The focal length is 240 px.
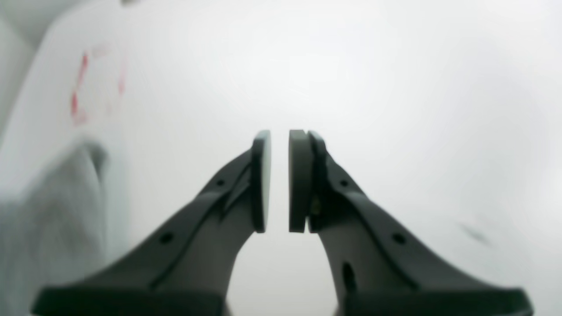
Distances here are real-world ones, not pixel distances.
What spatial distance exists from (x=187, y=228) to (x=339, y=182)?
52 millimetres

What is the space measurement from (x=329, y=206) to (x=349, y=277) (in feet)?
0.079

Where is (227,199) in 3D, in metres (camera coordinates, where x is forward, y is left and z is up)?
(0.080, 0.019, -0.013)

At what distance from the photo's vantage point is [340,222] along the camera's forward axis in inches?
3.20

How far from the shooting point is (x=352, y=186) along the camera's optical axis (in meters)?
0.084

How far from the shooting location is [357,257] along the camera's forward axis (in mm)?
71

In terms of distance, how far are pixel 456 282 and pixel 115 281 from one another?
7.1 centimetres

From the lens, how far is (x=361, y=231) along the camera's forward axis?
68mm

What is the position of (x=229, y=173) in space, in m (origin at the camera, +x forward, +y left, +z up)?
(0.091, 0.021, -0.005)

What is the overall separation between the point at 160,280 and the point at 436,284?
58 mm

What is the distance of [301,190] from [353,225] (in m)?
0.027

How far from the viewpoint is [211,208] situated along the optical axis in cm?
7.2

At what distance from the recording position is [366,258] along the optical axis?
6.6 cm

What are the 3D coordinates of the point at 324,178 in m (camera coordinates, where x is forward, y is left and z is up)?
(0.090, -0.015, -0.007)

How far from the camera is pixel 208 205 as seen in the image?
0.239 feet

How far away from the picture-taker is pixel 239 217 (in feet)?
0.288

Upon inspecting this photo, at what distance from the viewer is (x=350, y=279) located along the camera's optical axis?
3.04 inches

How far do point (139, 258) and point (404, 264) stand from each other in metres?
0.061
